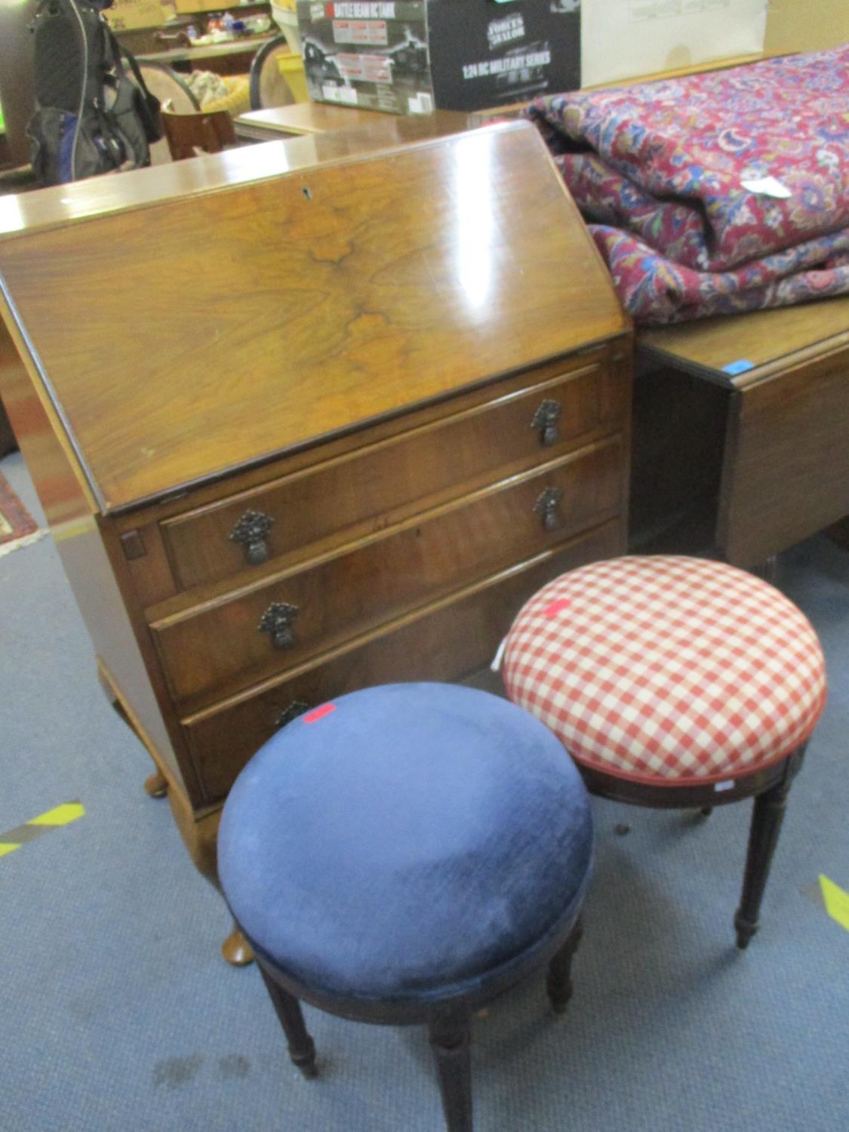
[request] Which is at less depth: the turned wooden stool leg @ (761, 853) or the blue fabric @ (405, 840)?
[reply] blue fabric
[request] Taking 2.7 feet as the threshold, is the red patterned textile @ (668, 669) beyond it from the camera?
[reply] yes
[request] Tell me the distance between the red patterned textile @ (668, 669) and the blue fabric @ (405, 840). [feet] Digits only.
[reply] 1.3
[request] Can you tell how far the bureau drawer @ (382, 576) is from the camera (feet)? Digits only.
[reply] 5.5
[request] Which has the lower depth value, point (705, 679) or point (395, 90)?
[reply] point (705, 679)
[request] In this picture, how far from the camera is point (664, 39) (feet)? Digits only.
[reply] 7.2
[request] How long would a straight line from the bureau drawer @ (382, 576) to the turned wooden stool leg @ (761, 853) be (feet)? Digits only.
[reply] 1.9
